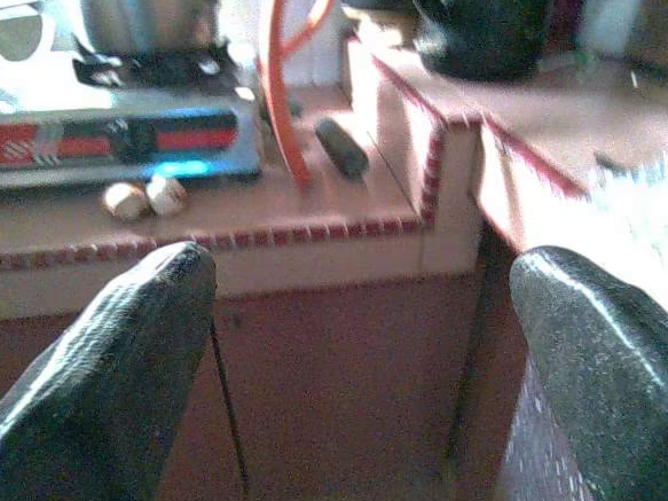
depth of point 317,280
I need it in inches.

Approx. 19.6 in.

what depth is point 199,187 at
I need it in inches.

Approx. 21.4 in.

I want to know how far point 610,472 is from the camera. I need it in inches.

Approx. 2.7 in.

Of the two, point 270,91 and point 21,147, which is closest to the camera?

Point 270,91.

